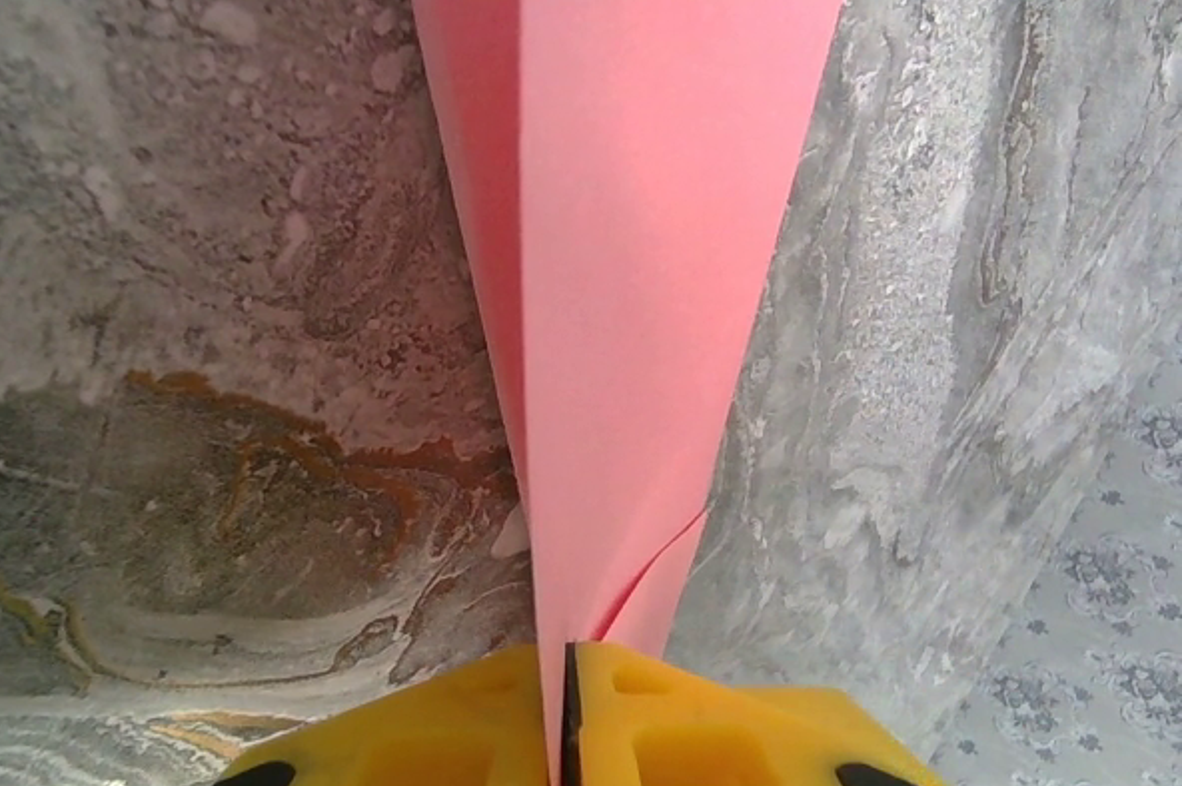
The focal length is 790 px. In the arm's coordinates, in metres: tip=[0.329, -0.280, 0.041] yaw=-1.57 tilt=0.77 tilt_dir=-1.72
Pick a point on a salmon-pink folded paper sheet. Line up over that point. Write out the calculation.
Salmon-pink folded paper sheet: pixel (643, 210)
Going straight down, the gripper lands at: (430, 567)
Error right in the picture ≈ 0.038 m
Error up in the picture ≈ 0.043 m
Picture right, in the arm's axes = (cos(yaw), sin(yaw)) = (cos(-1.57), sin(-1.57)) = (0.001, -1.000)
Picture up, in the arm's axes = (-sin(yaw), cos(yaw)) = (1.000, 0.001)
Move = error right × picture right + error up × picture up = 0.038 × (0.001, -1.000) + 0.043 × (1.000, 0.001) = (0.043, -0.038) m
Target = tip + move = (0.329, -0.280) + (0.043, -0.038) = (0.372, -0.318) m
Length of the move = √(0.043² + (-0.038)²) = 0.057 m
Lined up already (within 0.02 m)? 0.057 ≥ 0.02, so no
